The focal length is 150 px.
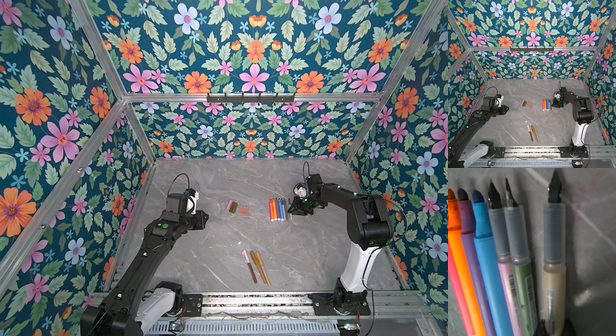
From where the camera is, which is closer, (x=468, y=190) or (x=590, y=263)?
(x=590, y=263)

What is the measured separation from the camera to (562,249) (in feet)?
0.24

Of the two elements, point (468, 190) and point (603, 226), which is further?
point (468, 190)

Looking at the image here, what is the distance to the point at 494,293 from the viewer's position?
0.11 meters

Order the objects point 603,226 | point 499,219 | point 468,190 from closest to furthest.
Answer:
point 603,226
point 499,219
point 468,190

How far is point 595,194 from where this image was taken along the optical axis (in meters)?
0.06

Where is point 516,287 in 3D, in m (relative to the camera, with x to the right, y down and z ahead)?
(-0.009, 0.020, 0.097)

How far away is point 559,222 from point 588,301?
45 millimetres

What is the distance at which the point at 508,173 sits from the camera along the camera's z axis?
0.08 m

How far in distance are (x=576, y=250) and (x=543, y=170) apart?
0.134ft

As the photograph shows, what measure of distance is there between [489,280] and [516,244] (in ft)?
0.12

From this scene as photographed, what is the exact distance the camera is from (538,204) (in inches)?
3.10

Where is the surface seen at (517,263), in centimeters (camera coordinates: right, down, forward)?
(-0.8, 0.6, 8.8)

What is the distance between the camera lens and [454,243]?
0.383ft

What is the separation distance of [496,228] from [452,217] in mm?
44

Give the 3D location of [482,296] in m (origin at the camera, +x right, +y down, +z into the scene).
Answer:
(-0.036, 0.031, 0.120)

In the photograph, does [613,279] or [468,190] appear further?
[468,190]

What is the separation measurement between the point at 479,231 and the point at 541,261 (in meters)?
0.04

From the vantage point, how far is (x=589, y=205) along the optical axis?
63mm

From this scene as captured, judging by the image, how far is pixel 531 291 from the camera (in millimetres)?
96

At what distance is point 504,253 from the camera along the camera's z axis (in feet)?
0.30

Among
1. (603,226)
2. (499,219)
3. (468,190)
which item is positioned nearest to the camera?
(603,226)
